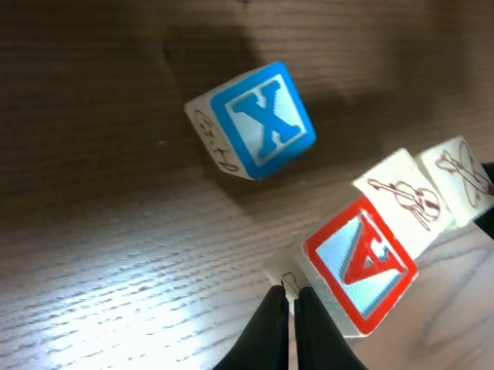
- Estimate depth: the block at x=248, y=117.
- Around 4.2 inches.
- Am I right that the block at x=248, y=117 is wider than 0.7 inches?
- yes
